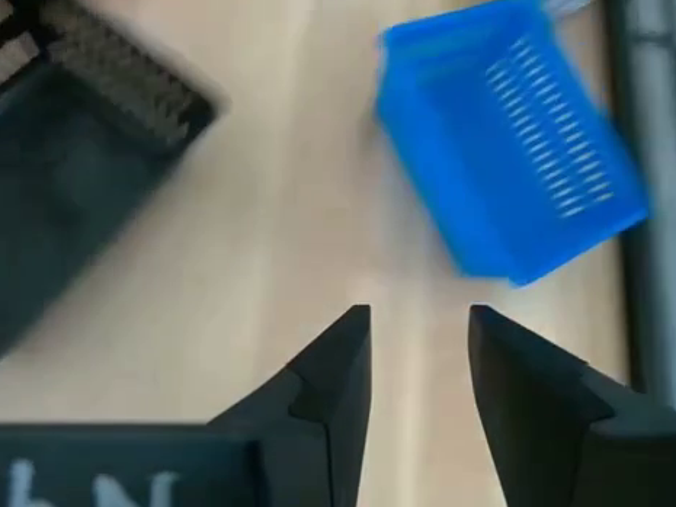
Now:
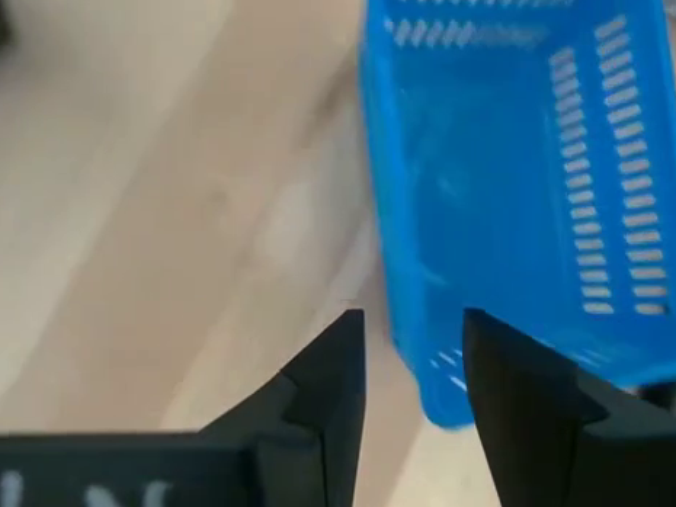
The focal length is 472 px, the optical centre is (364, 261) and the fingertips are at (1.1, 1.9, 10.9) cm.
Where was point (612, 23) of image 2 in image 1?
[519, 39]
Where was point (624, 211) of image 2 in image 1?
[566, 146]
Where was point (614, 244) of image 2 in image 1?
[568, 168]
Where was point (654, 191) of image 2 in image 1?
[580, 126]
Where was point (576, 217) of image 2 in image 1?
[538, 160]
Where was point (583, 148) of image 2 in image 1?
[527, 118]
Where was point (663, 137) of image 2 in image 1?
[573, 94]
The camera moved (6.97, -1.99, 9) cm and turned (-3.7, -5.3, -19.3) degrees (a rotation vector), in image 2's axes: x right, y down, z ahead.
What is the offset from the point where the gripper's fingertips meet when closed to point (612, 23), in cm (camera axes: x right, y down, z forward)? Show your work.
Match in image 1: (519, 39)
Lens distortion: small
Without the rotation = (519, 39) rotated by (3.7, 5.3, 19.3) degrees = (650, 67)
Disparity in y = 67 - 23 = 44 px
Pixels from centre = 67 - 261 = -194 px
Depth = (focal length * move down - pixels from centre * move ahead) / disparity = (472 * (-1.99) - (-194) * 9) / 44 = (-939.28 - (-1746)) / 44 = 806.72 / 44 = 18.3 cm
Right of the camera: about 9.7 cm
Down from the camera: about -9.3 cm
Offset = (right, down, depth) - fingertips = (9.7, -9.3, 18.3) - (1.1, 1.9, 10.9) = (8.6, -11.2, 7.4) cm
If I closed now, would that point be between the fingertips? no
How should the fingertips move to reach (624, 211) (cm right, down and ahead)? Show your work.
Match in image 1: (566, 146)
Lens distortion: small
Without the rotation = (566, 146) rotated by (3.7, 5.3, 19.3) degrees = (657, 193)
Disparity in x = 657 - 624 = 33 px
Pixels from centre = 657 - 364 = 293 px
Depth = (focal length * move right - pixels from centre * move ahead) / disparity = (472 * 6.97 - 293 * 9) / 33 = (3289.84 - 2637) / 33 = 652.84 / 33 = 19.8 cm
Right of the camera = (x - centre x) * depth / focal length = (624 - 364) * 19.8 / 472 = 10.9 cm
Down from the camera = (y - centre y) * depth / focal length = (211 - 261) * 19.8 / 472 = -2.1 cm
Offset = (right, down, depth) - fingertips = (10.9, -2.1, 19.8) - (1.1, 1.9, 10.9) = (9.8, -4.0, 8.9) cm
If I closed now, would that point be between the fingertips? no
